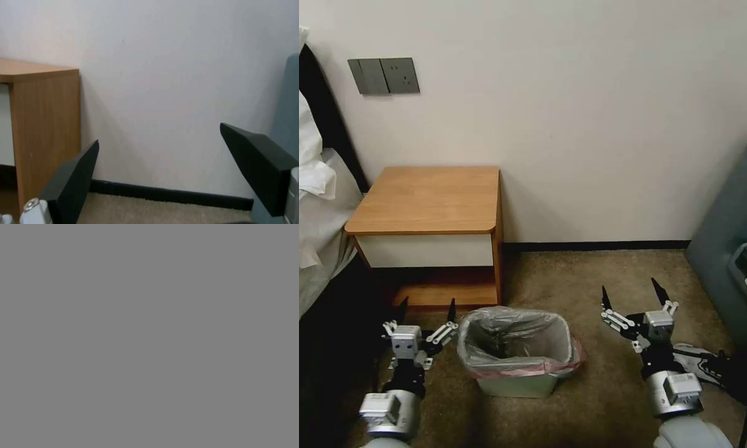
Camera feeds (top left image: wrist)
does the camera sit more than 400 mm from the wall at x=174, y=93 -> yes
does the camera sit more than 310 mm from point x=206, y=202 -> yes
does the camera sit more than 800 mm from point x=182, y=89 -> no
